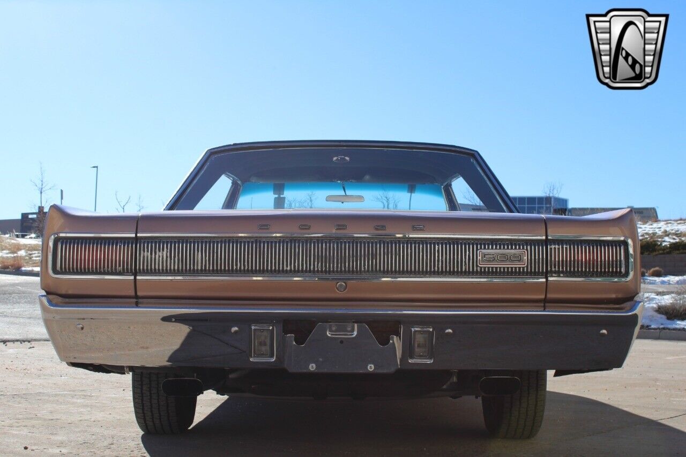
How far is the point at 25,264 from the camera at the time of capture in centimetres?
3066

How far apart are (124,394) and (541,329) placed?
357 cm

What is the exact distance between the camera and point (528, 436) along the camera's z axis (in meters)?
3.92

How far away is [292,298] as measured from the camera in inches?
123

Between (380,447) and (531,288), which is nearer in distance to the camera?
(531,288)

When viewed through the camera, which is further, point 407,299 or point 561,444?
point 561,444

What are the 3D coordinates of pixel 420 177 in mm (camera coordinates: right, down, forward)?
(432, -287, 4320)

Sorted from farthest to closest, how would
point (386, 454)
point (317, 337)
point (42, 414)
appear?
point (42, 414)
point (386, 454)
point (317, 337)

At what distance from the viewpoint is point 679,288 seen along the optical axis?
47.6 ft

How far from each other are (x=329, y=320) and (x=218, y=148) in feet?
5.47

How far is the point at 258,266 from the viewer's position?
3154 millimetres

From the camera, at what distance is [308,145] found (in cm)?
429

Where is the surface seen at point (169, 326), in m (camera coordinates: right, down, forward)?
(-0.69, 0.39, 3.05)

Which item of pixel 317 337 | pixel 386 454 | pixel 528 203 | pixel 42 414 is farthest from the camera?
pixel 528 203

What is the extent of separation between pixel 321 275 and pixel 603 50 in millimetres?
9254

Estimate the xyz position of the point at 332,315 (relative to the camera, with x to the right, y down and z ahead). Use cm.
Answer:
(-4, 34, 302)

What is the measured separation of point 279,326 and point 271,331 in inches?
1.4

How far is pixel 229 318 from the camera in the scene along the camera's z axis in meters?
3.04

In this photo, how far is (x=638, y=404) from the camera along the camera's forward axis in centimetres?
531

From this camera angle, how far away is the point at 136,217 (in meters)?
3.23

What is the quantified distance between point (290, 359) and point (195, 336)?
1.28ft

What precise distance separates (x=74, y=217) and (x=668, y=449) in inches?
119

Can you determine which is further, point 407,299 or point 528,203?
point 528,203
